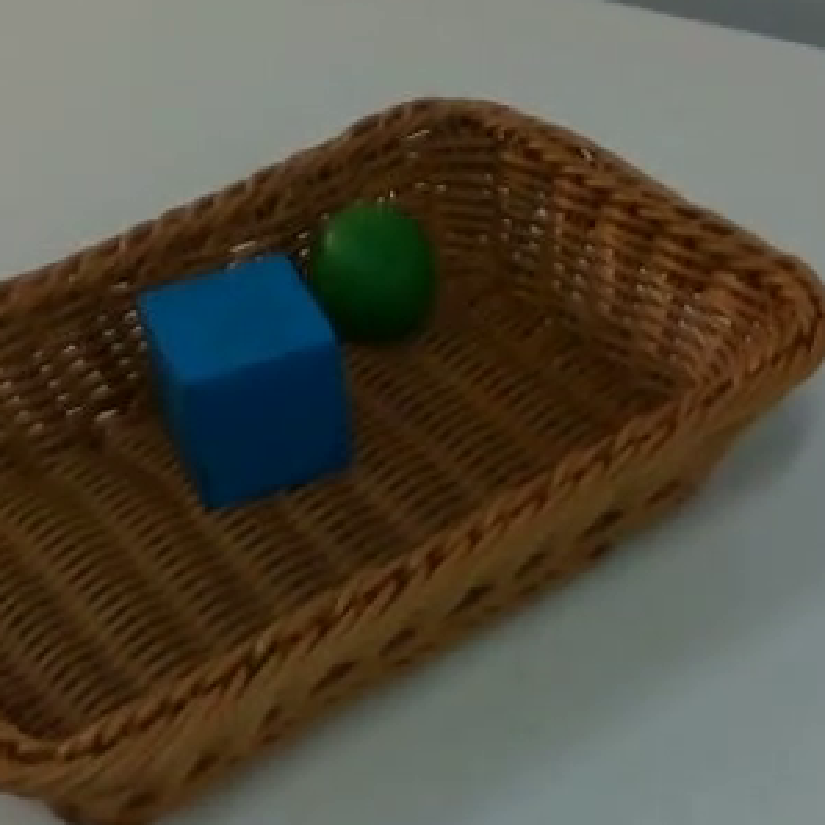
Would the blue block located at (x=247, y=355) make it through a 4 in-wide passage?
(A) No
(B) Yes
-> B
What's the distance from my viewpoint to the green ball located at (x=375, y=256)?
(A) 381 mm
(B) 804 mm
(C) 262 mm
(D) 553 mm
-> D
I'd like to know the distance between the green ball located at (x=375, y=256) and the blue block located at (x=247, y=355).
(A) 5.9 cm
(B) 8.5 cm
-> B
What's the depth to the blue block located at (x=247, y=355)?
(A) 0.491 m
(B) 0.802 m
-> A
